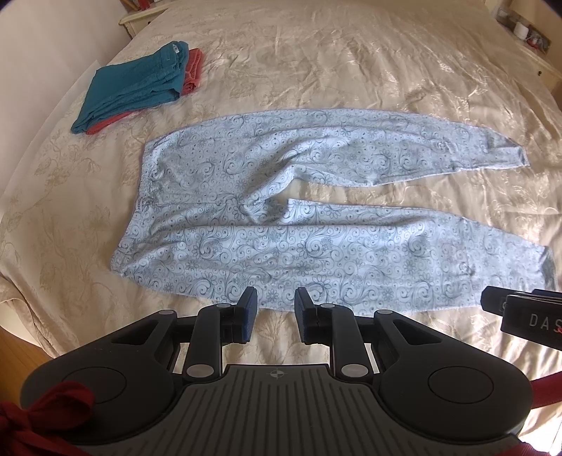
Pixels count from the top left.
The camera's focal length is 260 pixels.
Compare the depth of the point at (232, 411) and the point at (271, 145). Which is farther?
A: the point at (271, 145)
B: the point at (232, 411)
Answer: A
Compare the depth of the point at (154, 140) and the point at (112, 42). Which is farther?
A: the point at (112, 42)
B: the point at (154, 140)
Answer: A
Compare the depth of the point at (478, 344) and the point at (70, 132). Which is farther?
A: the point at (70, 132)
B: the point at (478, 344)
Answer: A
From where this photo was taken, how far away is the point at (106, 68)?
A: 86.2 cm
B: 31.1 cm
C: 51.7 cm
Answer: C
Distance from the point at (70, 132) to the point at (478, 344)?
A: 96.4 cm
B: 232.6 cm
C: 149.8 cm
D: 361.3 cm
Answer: A
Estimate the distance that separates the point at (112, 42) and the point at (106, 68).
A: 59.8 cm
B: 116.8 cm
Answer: B
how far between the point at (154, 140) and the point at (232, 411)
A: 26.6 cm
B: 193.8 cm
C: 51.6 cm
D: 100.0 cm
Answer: C
